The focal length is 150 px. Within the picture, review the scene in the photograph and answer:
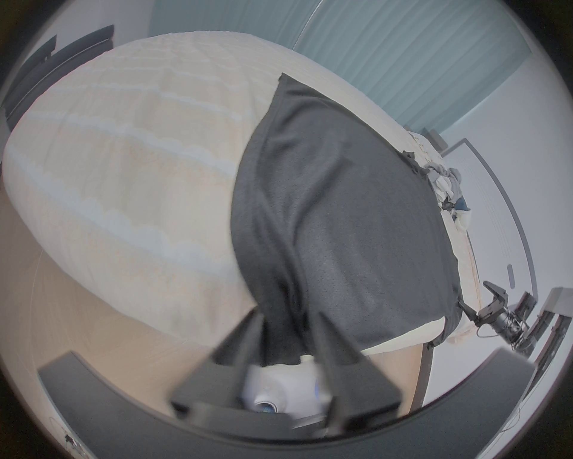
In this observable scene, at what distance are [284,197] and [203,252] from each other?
0.086m

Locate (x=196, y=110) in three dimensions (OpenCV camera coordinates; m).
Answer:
(-0.095, -0.129, 0.127)

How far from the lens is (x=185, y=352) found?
7.2 centimetres

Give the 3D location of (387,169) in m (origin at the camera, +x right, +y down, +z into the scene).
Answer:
(0.214, -0.128, 0.279)

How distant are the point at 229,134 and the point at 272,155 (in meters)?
0.048

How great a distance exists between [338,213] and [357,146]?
7.02 inches

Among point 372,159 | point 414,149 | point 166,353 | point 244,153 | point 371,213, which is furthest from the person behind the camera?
point 414,149

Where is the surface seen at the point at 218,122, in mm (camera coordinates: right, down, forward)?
(-69, -110, 132)

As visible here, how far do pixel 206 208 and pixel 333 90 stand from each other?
1.866 feet

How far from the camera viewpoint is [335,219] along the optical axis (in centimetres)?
16.2

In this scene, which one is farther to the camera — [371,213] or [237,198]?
[371,213]

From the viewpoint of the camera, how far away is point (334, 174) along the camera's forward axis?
18.8cm

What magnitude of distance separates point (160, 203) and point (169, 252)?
35 millimetres

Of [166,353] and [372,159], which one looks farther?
[372,159]

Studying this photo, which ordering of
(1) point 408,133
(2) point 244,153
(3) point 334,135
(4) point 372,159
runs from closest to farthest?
1. (2) point 244,153
2. (3) point 334,135
3. (4) point 372,159
4. (1) point 408,133

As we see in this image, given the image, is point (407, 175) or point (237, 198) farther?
point (407, 175)

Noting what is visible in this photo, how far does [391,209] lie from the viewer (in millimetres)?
228

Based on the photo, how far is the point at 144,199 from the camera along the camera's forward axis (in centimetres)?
8.2

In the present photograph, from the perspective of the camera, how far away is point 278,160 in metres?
0.159

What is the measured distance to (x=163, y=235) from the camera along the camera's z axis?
0.081 metres

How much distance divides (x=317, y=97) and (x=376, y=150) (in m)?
0.176

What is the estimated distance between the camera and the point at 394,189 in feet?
0.857

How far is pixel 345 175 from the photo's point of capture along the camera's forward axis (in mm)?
198
